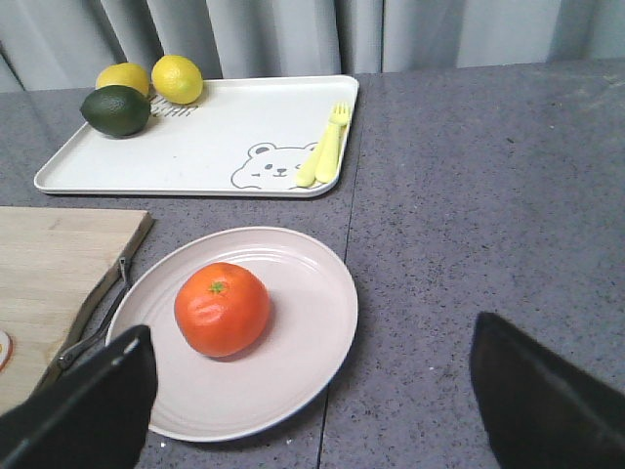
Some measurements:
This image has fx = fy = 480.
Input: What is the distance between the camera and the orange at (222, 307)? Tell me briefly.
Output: About 35 cm.
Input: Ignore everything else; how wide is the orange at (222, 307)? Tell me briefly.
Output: Around 7 cm, I'd say.
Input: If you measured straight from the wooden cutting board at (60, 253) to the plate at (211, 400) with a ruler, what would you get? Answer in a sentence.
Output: It's about 24 cm.
